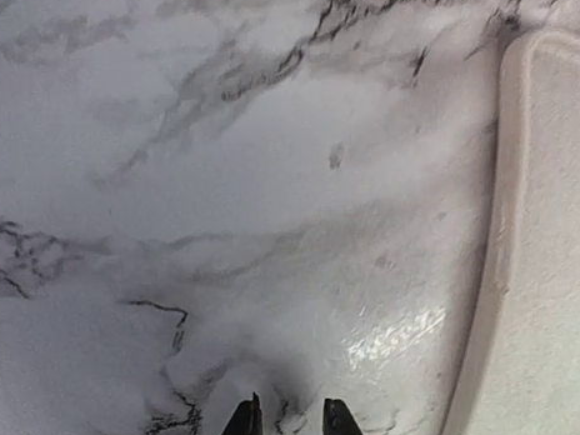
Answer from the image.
I want the one farther from the camera, the surface at (53, 164) or the surface at (489, 400).
The surface at (489, 400).
how far between the surface at (53, 164) and the surface at (574, 164)
Round it.
14 cm.
Estimate the camera's range to the surface at (574, 164). Round it.
11 cm.
How far from the surface at (489, 400) is the surface at (68, 154)? Round it.
14 cm.
What's the depth of the surface at (68, 154) in this frame? Round it.
9 cm.
I'm checking: the surface at (79, 169) further than 20 cm from the camera? Answer yes or no.
No.
